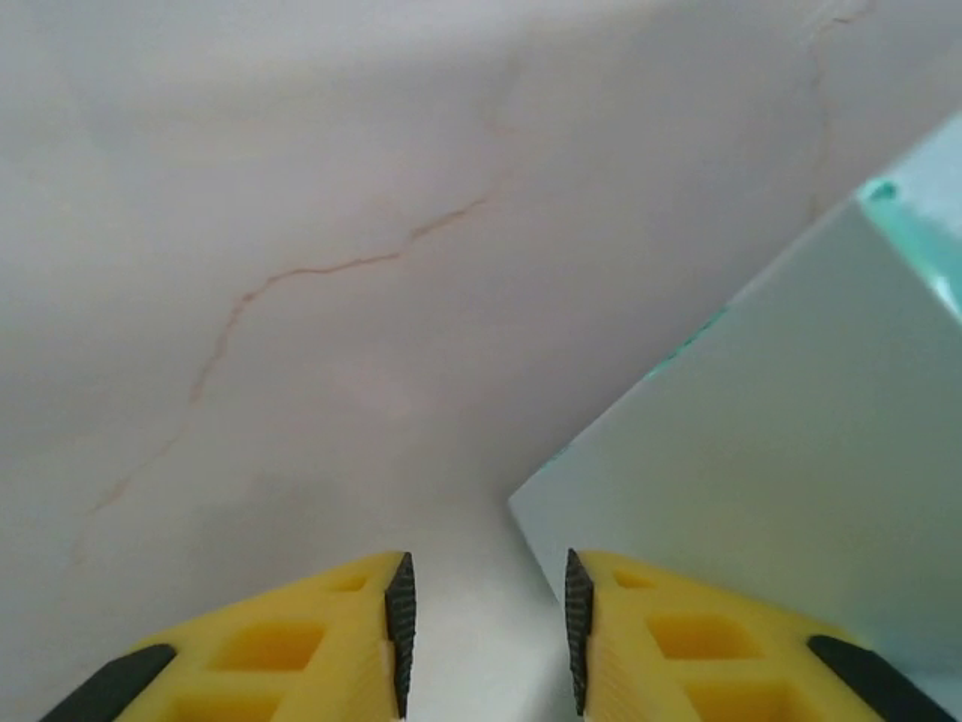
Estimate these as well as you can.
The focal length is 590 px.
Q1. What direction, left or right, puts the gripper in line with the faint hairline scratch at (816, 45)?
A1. Right

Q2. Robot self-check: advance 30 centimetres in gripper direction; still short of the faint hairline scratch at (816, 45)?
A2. Nope

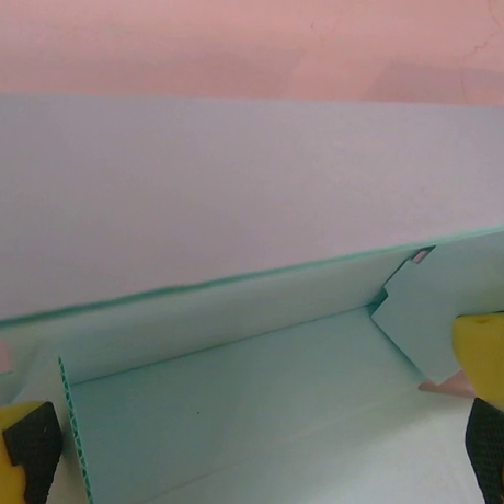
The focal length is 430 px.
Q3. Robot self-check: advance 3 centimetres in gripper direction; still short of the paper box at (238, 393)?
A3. Yep

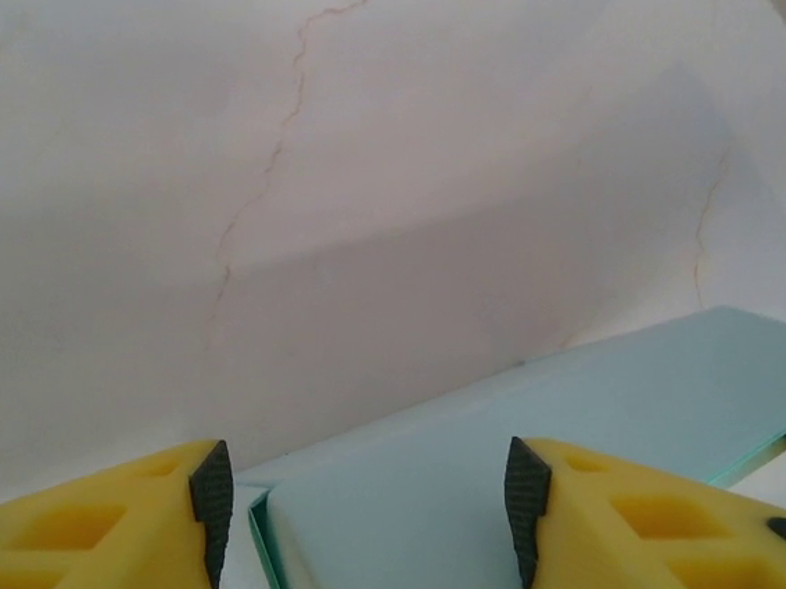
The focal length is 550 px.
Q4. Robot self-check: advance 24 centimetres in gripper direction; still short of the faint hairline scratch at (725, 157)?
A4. Yep

